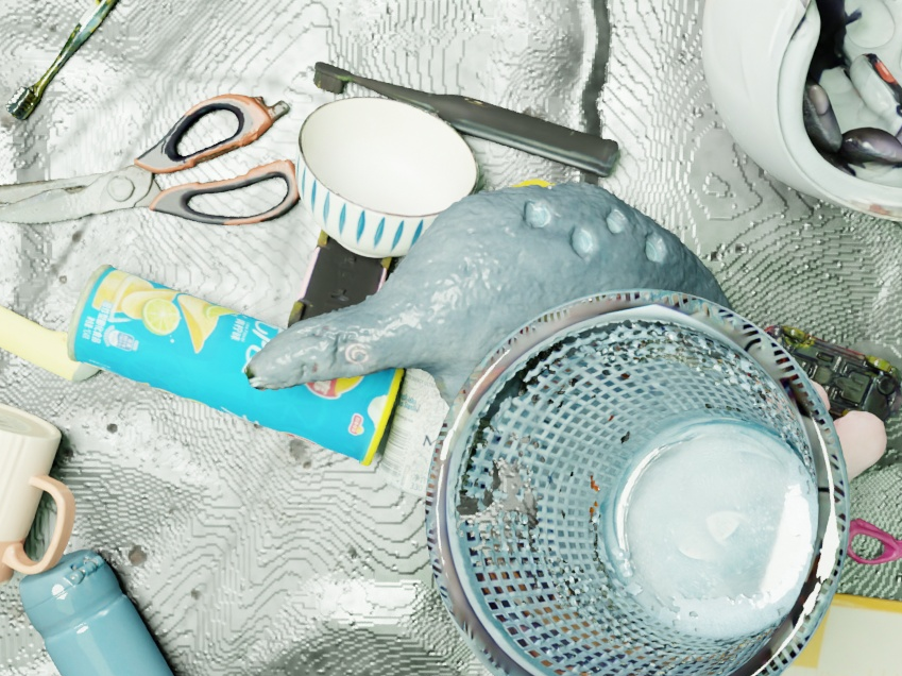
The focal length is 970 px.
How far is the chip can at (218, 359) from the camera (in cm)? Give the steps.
Edge pixels: (78, 306), (391, 418)
True size across the line of sight ≈ 22.3 cm
Size in pixels = √((391 − 78)² + (418 − 306)²) = 332 px
Depth = focal length × true size ÷ size in pixels = 970 × 22.3 ÷ 332 = 65.2 cm
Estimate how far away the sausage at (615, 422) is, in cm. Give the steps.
Edge pixels: (610, 343), (623, 527)
True size across the line of sight ≈ 13.1 cm
Size in pixels = √((623 − 610)² + (527 − 343)²) = 184 px
Depth = focal length × true size ÷ size in pixels = 970 × 13.1 ÷ 184 = 69.1 cm
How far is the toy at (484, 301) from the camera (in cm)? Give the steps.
Edge pixels: (249, 379), (676, 235)
True size across the line of sight ≈ 27.9 cm
Size in pixels = √((676 − 249)² + (379 − 235)²) = 451 px
Depth = focal length × true size ÷ size in pixels = 970 × 27.9 ÷ 451 = 60.0 cm
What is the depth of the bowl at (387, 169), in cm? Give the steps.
Edge pixels: (296, 177), (479, 177)
True size across the line of sight ≈ 11.9 cm
Size in pixels = 479 − 296 = 183 px
Depth = focal length × true size ÷ size in pixels = 970 × 11.9 ÷ 183 = 63.1 cm
